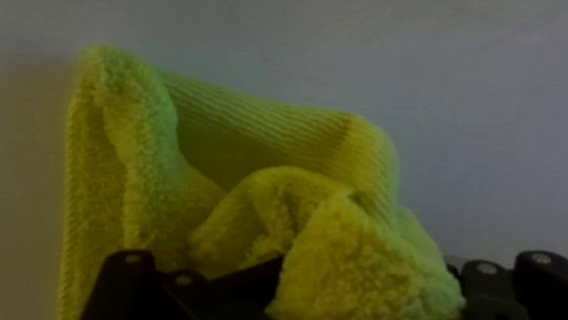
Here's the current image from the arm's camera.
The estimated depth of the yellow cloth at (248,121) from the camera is 138 millimetres.
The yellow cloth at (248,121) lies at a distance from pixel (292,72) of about 24 millimetres.
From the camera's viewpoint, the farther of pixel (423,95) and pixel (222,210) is pixel (423,95).
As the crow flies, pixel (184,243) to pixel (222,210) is 15 millimetres.
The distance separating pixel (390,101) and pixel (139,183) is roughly 86 millimetres.
